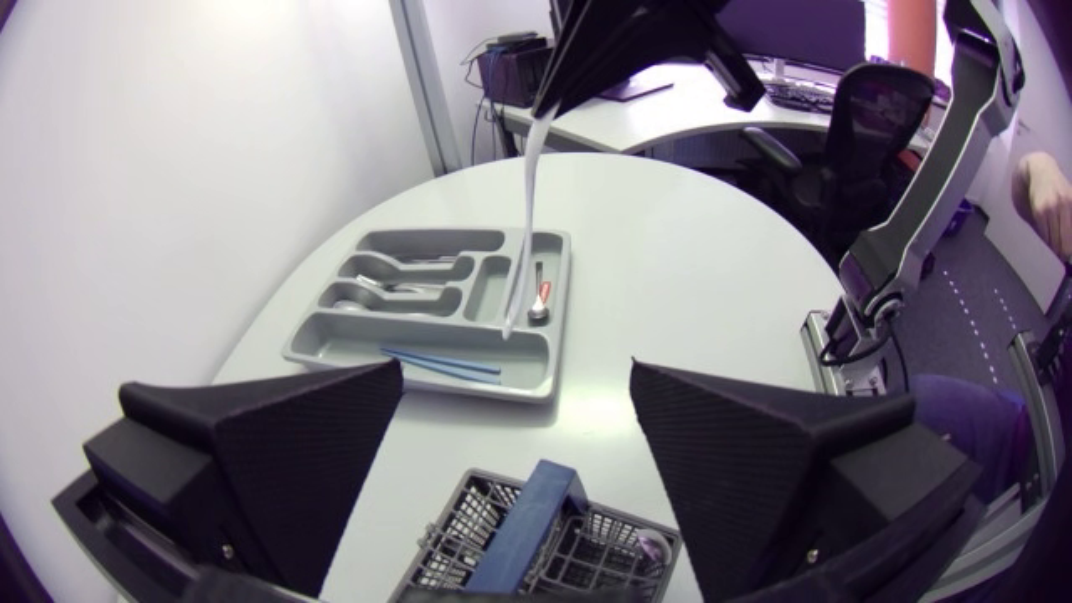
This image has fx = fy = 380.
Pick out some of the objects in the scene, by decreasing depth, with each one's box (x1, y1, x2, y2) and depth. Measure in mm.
- white desk: [504, 64, 829, 154]; 1074 mm
- black keyboard: [765, 84, 834, 114]; 1055 mm
- gray cutlery tray: [283, 229, 571, 404]; 552 mm
- white desk: [216, 154, 841, 601]; 521 mm
- metal spoon: [636, 529, 672, 564]; 160 mm

